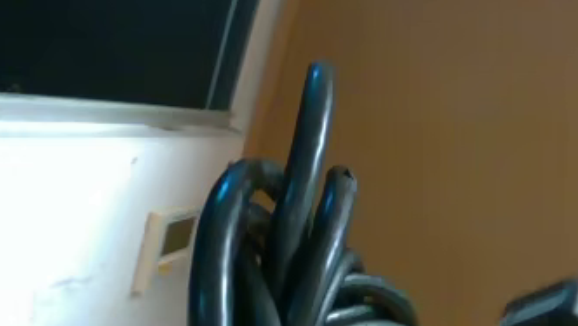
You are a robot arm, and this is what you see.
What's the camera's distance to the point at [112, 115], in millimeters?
686 mm.
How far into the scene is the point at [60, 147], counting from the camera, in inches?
22.4 in.
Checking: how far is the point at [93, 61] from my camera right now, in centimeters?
64.7 cm.
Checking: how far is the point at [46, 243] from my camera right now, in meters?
0.588 m.
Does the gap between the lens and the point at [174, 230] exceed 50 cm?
Yes.
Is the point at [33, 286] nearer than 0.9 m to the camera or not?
Yes.
